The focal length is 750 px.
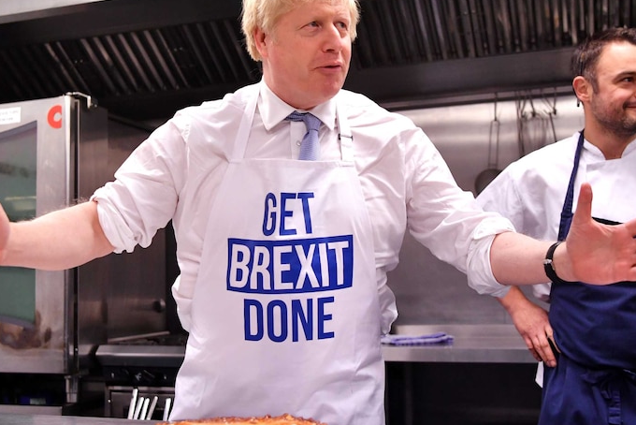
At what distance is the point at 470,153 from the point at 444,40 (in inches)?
22.2

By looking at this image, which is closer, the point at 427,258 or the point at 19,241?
the point at 19,241

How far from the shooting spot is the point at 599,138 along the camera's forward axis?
7.35 feet

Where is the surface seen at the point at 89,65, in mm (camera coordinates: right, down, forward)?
(-1147, -734, 3737)

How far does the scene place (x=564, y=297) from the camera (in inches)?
81.6

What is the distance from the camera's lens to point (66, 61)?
3.72 meters

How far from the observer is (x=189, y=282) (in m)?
1.75

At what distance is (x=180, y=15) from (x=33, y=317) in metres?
1.42

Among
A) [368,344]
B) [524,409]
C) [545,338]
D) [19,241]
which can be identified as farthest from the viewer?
[524,409]

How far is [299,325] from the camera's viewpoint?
1.62 metres

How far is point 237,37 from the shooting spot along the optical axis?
3.47 metres

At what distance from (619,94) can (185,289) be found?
1342mm

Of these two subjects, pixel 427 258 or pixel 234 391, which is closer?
pixel 234 391

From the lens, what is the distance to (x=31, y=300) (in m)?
3.07

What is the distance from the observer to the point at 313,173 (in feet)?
5.67

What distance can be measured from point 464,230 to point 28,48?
8.98 feet

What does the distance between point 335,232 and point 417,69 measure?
6.30 ft

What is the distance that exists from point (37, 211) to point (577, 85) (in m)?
2.14

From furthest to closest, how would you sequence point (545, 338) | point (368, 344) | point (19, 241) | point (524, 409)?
point (524, 409)
point (545, 338)
point (368, 344)
point (19, 241)

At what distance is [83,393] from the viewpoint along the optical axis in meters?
3.11

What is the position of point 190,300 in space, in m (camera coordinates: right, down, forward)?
(-0.30, 0.21, 1.75)

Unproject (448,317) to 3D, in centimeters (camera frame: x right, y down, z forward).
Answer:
(60, 49, 348)

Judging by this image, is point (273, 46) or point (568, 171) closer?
point (273, 46)
